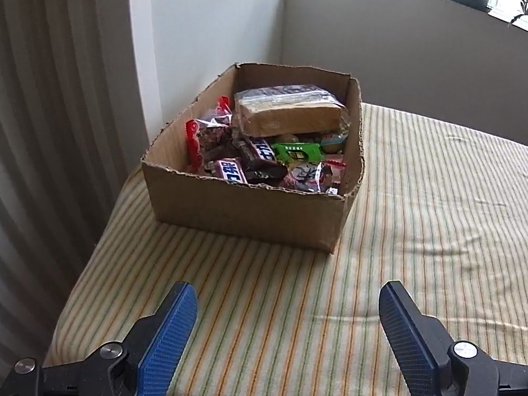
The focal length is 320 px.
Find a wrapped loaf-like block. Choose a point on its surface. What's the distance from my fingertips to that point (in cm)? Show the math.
Where the fingertips would meet: pixel (288, 285), depth ~ 13.1 cm
Wrapped loaf-like block: pixel (289, 113), depth ~ 32.8 cm
Ahead = object depth - fingertip depth = 32.8 - 13.1 = 19.7 cm
Right of the fingertips ~ 0.1 cm
Down from the fingertips ~ -12.7 cm
Total distance = sqrt(ahead**2 + right**2 + down**2) = sqrt(19.7**2 + 0.1**2 + (-12.7)**2) = 23.4 cm
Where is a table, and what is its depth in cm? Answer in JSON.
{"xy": [478, 221], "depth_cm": 29.6}
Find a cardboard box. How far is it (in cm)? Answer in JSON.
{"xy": [242, 210], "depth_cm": 23.1}
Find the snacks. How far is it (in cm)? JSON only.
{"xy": [273, 158], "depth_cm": 30.1}
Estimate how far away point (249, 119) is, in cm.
31.1
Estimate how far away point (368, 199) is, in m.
0.306
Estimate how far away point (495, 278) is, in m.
0.239
